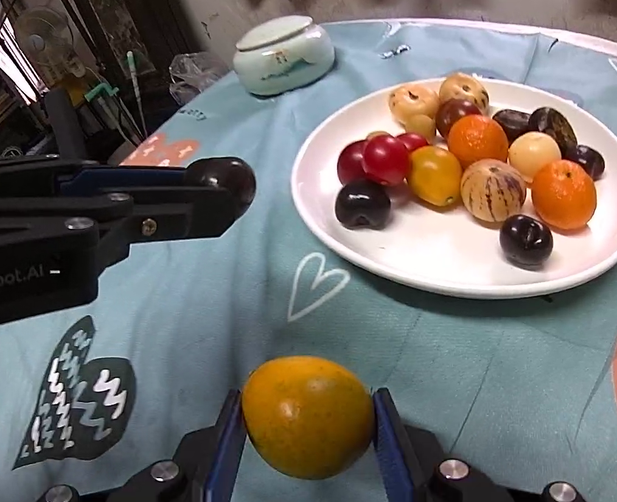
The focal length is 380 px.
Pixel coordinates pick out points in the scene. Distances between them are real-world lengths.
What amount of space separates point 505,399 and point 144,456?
0.21 meters

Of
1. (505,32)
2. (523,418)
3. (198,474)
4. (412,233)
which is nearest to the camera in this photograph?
(198,474)

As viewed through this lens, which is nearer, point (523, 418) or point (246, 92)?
point (523, 418)

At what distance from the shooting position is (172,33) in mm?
1339

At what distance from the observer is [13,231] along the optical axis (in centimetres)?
6.3

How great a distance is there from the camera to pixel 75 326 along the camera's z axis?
0.29 meters

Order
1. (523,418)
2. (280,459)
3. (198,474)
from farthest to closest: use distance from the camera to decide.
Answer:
1. (523,418)
2. (280,459)
3. (198,474)

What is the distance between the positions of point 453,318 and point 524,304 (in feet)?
0.14

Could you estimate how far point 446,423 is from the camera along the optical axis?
15.5 centimetres

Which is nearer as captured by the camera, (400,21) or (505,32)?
(505,32)

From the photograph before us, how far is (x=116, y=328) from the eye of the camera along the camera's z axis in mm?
268

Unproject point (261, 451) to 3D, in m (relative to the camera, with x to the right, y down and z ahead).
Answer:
(-0.015, 0.060, 0.102)

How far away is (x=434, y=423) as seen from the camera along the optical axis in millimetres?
157

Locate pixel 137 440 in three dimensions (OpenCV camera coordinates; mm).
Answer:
(-110, 117, 197)

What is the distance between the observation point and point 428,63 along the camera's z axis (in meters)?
0.41

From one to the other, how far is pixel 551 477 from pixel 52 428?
13.16 inches

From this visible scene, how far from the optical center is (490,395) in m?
0.16

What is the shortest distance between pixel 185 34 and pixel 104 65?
554 millimetres

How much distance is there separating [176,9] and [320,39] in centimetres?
130.6

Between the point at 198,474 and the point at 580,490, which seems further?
the point at 580,490

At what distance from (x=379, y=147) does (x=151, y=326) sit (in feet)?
0.66

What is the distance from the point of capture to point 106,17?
1.30 m

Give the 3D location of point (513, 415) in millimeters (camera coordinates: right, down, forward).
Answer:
(98, 74, 146)
